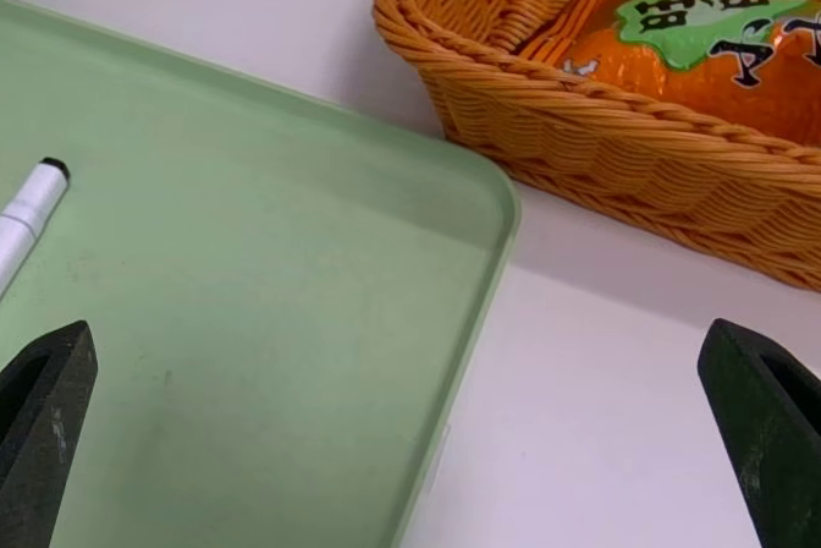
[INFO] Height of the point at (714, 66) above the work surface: 6.6 centimetres
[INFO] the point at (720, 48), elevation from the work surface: 7.1 centimetres
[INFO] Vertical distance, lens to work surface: 28.7 centimetres
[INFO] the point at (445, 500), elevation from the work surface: 0.0 centimetres
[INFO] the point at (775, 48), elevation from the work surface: 7.8 centimetres
